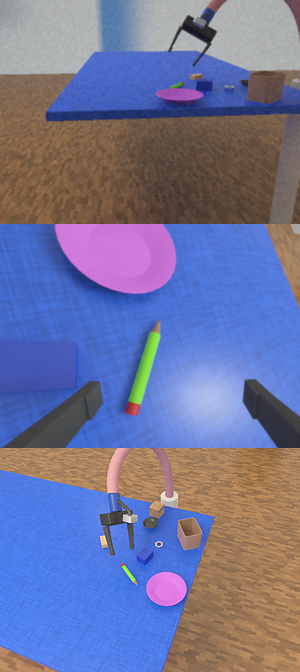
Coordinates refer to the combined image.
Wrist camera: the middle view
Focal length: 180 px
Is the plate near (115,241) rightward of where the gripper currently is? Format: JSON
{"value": false}
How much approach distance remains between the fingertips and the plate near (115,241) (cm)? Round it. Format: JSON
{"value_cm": 17}
